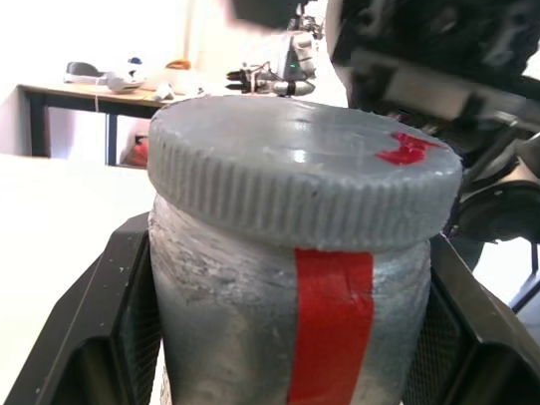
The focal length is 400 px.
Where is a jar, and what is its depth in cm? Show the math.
Location: (218, 355)
Opposite edges: (151, 264), (429, 264)
Size in pixels = 429 - 151 = 278 px
True size: about 4.6 cm
Depth = focal length * true size / size in pixels = 400 * 4.6 / 278 = 6.6 cm
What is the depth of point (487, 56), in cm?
9.8
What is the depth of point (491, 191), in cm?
26.2
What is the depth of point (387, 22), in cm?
10.4
